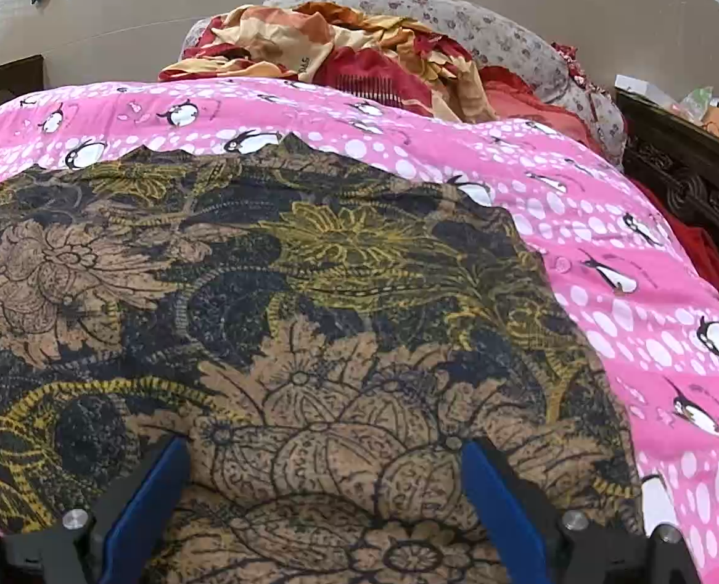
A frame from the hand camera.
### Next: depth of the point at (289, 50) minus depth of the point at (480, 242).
The point at (289, 50) is farther by 44.2 cm.

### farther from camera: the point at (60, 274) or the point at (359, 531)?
The point at (60, 274) is deeper.

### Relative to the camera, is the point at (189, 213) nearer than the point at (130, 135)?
Yes.

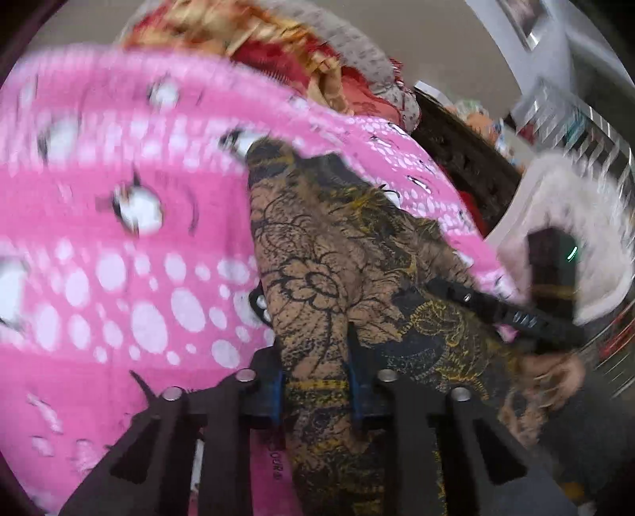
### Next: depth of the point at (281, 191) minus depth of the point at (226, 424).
The point at (281, 191) is farther by 8.3 cm.

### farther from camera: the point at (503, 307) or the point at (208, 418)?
The point at (503, 307) is deeper.

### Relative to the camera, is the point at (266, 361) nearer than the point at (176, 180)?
Yes.

